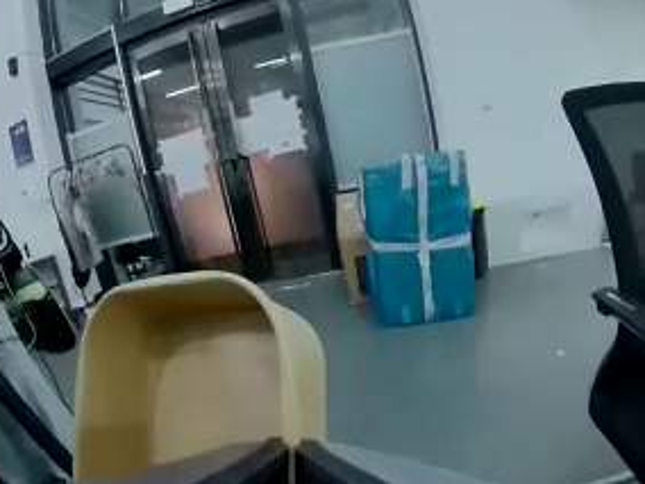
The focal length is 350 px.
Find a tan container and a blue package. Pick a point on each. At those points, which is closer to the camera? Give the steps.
Tan container: at (194, 364), depth ≈ 14.9 cm
Blue package: at (412, 198), depth ≈ 155.2 cm
Comparison: 14.9 < 155.2
Closer: tan container
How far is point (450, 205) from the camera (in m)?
1.534
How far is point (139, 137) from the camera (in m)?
2.827
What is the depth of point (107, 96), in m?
2.845
